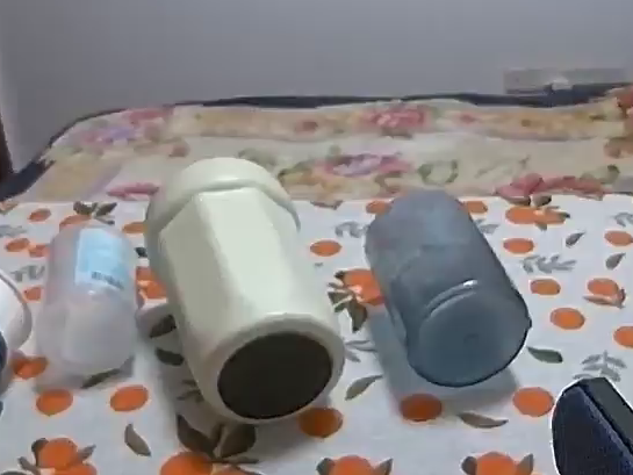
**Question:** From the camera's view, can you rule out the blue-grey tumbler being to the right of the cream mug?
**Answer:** No

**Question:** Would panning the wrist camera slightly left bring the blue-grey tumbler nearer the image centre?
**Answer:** No

